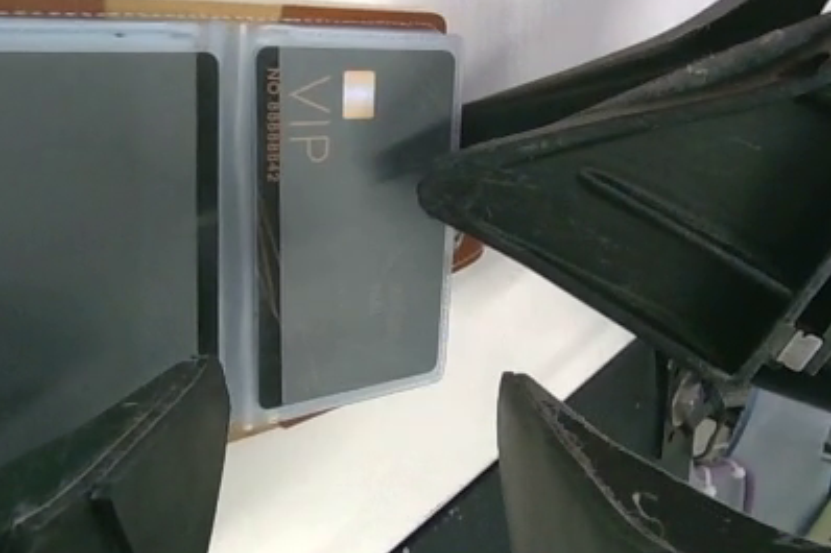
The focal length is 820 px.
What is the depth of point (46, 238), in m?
0.150
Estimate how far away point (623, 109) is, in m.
0.178
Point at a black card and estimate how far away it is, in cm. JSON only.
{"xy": [355, 117], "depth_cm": 19.8}
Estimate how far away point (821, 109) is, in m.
0.167
